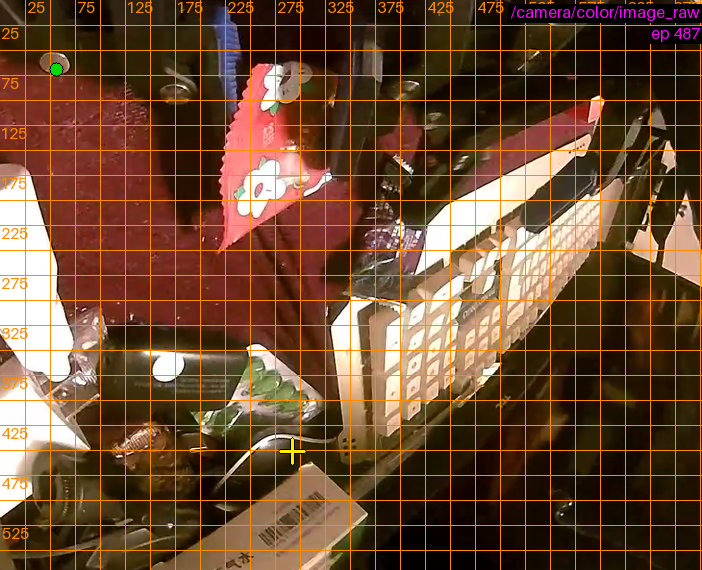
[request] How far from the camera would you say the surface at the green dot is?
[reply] 5.7 cm.
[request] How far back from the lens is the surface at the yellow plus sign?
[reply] 19.7 cm.
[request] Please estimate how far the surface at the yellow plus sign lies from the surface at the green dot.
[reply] 19.5 cm.
